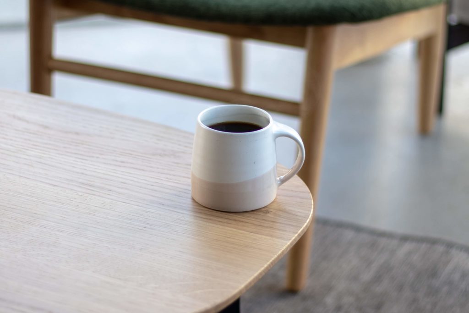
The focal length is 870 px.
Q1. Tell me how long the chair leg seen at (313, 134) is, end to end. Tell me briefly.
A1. I'd say 0.425 metres.

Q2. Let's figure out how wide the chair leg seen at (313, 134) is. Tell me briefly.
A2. Looks like 0.036 metres.

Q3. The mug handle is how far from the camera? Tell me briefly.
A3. The depth is 0.900 metres.

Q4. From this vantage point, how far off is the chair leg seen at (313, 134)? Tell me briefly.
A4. Its depth is about 1.388 metres.

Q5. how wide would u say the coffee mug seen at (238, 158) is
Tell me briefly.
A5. My estimate is 0.105 metres.

